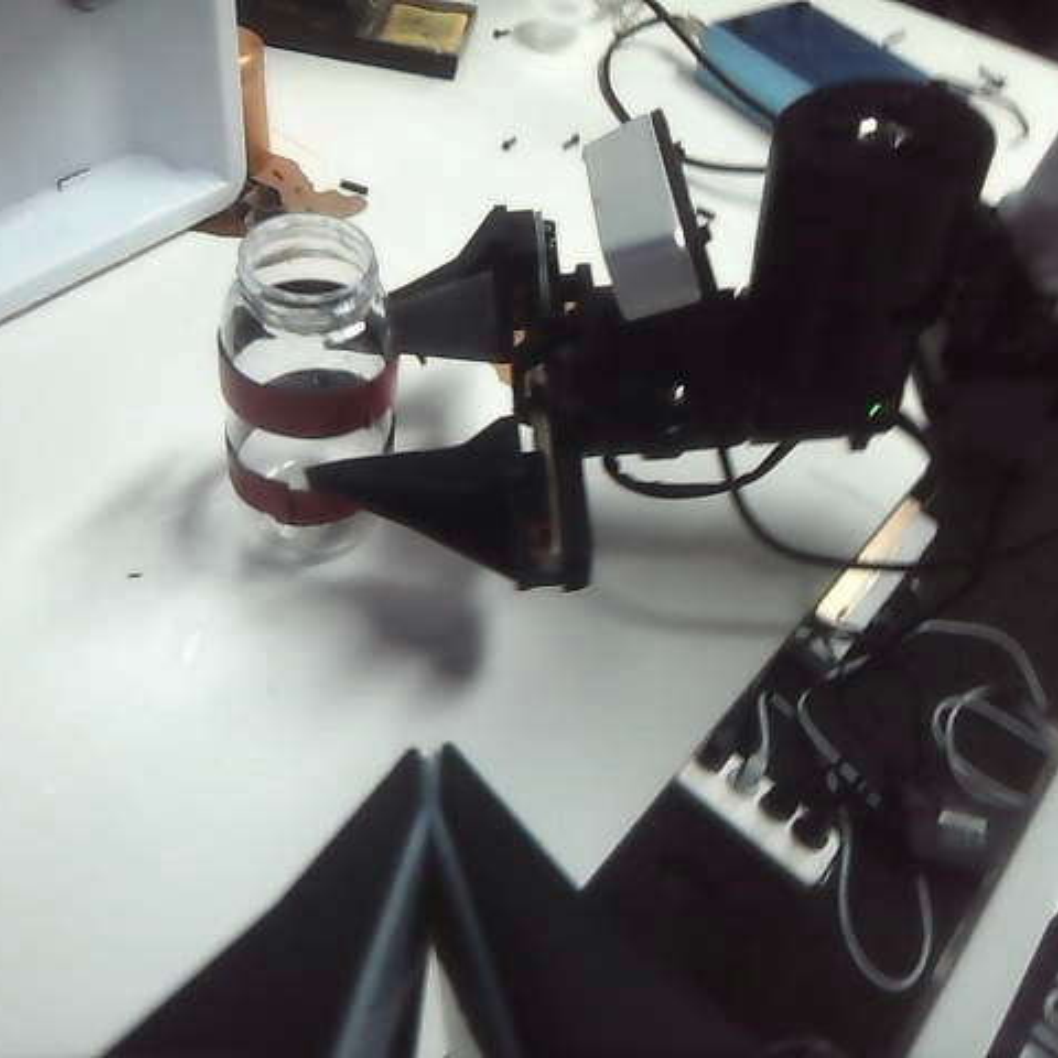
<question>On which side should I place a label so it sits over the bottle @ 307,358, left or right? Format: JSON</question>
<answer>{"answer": "left"}</answer>
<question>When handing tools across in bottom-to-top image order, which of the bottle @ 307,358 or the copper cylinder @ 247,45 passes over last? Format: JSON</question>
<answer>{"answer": "the copper cylinder"}</answer>
